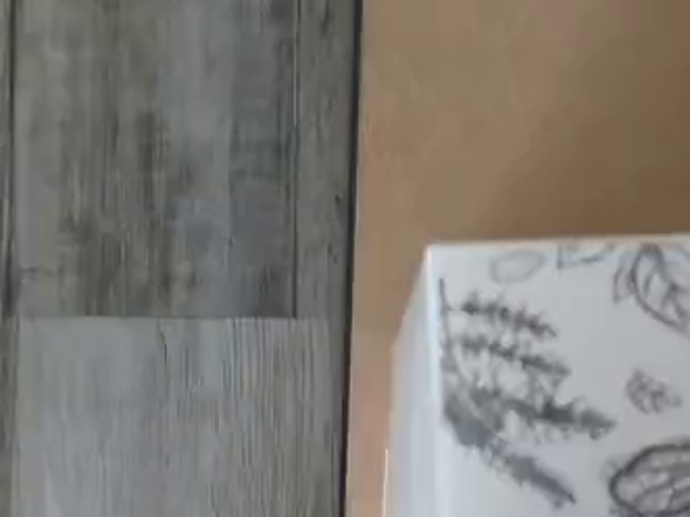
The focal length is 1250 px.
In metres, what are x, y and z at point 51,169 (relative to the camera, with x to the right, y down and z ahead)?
(-0.089, -0.027, 0.384)

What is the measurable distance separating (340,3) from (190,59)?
0.05 meters

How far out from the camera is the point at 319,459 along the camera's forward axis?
0.37 metres

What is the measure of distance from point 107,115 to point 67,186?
2.5 centimetres

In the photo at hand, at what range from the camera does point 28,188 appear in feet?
1.26

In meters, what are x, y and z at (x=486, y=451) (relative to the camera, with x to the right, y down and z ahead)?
(0.014, 0.019, 0.121)

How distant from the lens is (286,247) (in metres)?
0.38

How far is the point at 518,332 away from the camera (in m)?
0.12

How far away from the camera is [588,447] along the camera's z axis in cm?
12.0

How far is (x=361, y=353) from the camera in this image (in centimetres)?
30.5

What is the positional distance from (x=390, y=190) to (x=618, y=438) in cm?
19.3

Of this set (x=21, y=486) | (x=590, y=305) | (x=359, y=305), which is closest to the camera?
(x=590, y=305)

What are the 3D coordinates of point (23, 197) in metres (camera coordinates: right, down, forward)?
(-0.096, -0.018, 0.383)

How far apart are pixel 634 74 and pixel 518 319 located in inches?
7.98

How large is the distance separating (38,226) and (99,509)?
0.09 metres

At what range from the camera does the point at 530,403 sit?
0.397 feet

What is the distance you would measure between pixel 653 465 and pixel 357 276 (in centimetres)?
19.1

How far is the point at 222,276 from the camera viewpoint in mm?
380

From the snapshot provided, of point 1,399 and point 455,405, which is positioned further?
point 1,399

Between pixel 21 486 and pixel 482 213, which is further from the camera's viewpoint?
pixel 21 486

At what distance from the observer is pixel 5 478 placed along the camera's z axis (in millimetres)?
372

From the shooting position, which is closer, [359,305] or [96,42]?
[359,305]

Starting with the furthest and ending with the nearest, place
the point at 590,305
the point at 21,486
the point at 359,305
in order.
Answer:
1. the point at 21,486
2. the point at 359,305
3. the point at 590,305
